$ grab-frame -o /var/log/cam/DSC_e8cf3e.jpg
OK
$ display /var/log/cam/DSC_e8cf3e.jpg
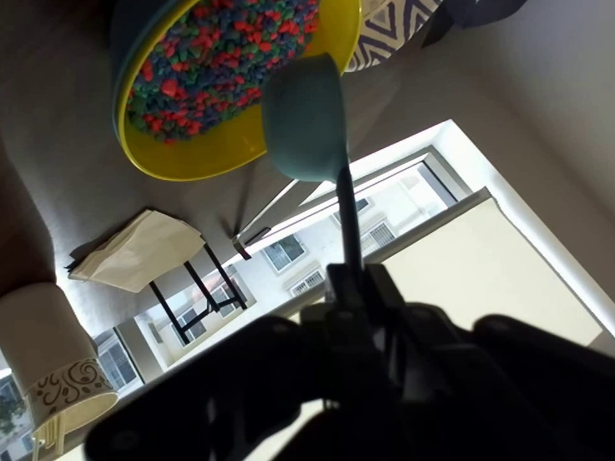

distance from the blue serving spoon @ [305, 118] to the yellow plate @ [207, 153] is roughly 216 mm
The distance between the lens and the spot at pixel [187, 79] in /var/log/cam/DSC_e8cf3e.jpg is 303 mm.
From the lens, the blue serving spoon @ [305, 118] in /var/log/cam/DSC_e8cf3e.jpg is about 173 mm away.
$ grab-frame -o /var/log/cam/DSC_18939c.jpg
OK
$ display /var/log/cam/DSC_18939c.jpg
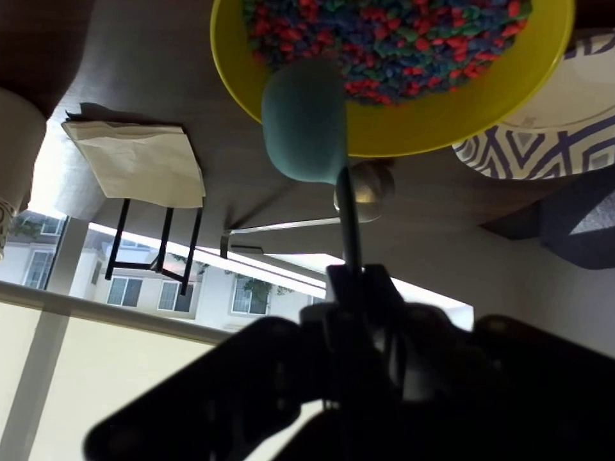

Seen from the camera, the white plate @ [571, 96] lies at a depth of 345 mm.
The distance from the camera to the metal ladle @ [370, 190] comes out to 485 mm.
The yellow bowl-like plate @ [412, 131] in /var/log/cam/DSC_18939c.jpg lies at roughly 340 mm from the camera.
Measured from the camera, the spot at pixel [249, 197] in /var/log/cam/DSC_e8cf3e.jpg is 683 mm away.
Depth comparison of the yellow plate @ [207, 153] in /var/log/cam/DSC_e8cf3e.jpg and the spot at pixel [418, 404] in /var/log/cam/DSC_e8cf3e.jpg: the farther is the yellow plate @ [207, 153] in /var/log/cam/DSC_e8cf3e.jpg.
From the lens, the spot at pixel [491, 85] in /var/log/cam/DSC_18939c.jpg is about 301 mm away.
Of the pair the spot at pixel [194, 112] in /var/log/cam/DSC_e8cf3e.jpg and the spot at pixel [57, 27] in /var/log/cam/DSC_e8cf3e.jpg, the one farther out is the spot at pixel [194, 112] in /var/log/cam/DSC_e8cf3e.jpg.
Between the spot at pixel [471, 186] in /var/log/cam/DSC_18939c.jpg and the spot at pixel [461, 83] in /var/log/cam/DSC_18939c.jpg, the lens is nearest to the spot at pixel [461, 83] in /var/log/cam/DSC_18939c.jpg.
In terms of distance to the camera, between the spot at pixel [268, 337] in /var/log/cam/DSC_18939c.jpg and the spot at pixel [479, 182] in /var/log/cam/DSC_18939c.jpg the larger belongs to the spot at pixel [479, 182] in /var/log/cam/DSC_18939c.jpg.
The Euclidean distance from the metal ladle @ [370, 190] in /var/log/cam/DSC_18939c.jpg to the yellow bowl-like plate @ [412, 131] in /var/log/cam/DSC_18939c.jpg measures 148 mm.
